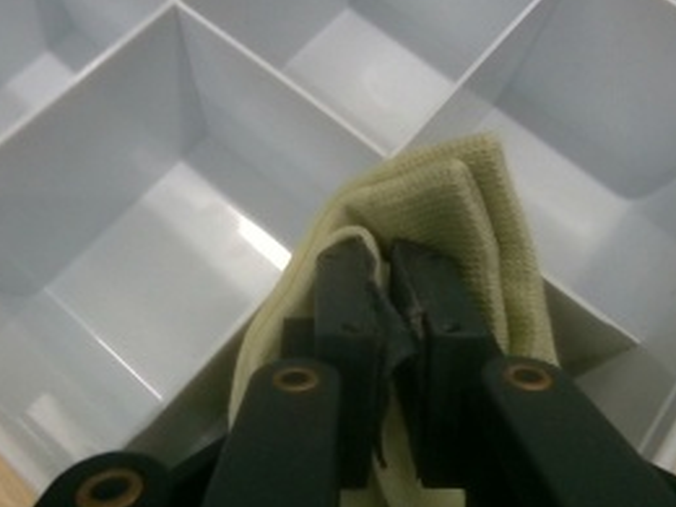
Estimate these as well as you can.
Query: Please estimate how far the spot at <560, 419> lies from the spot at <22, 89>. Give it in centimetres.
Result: 19
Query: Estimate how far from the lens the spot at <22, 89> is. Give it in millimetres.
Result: 180
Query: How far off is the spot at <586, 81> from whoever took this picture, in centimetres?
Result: 16
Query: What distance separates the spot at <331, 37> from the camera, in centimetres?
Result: 19
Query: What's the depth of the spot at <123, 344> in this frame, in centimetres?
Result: 16
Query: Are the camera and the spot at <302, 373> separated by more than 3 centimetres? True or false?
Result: True.
